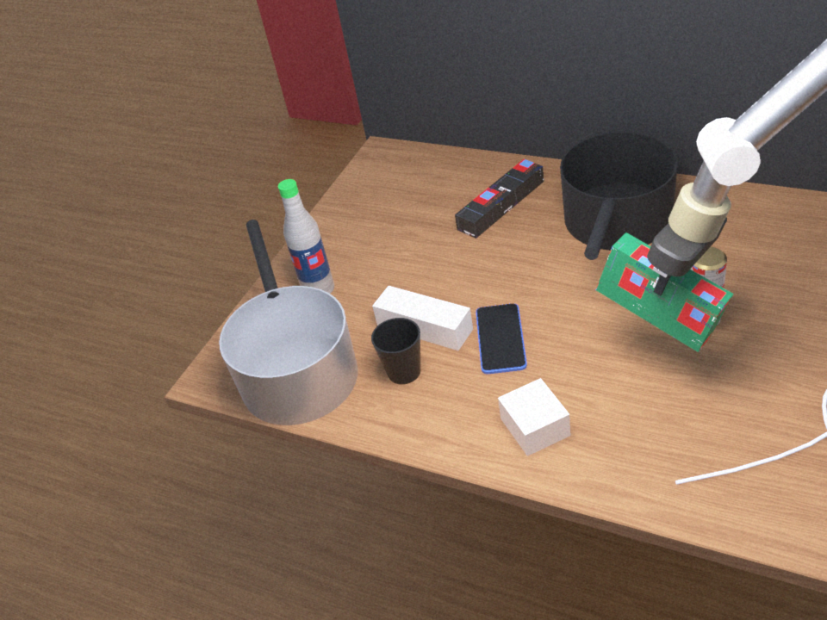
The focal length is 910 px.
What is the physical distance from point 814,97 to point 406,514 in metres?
1.536

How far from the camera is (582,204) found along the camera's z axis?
156.9 cm

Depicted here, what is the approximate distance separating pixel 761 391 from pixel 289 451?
146.3 centimetres

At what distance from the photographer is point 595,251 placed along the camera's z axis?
4.598ft

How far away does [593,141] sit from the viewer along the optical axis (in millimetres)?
1671

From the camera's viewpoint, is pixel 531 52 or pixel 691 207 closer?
pixel 691 207

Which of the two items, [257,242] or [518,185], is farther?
[518,185]

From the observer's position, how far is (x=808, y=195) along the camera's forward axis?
64.31 inches

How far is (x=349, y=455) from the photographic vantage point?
1391 millimetres

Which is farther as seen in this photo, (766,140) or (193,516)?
(193,516)

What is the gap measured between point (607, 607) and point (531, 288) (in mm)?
872

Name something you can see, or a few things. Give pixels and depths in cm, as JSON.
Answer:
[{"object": "box", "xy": [534, 417], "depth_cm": 130.2}, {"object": "pot", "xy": [288, 346], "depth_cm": 155.1}]

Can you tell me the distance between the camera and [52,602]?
226.7 cm

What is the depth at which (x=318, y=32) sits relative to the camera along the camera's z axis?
3420 millimetres

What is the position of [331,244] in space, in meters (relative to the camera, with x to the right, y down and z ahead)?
(-0.157, -0.126, 1.743)

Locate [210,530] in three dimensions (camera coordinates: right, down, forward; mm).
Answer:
(-521, 566, 2351)

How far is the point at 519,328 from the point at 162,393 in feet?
5.131

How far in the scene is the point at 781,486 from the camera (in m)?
1.217
